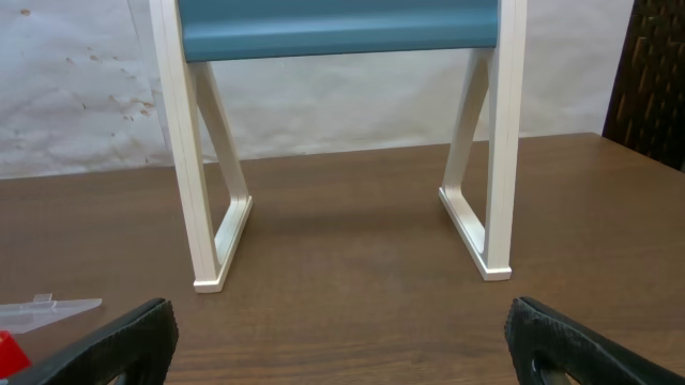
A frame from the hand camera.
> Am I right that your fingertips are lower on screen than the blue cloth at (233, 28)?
Yes
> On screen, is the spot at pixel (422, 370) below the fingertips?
Yes
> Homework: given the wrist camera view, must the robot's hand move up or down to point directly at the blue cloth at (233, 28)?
Up
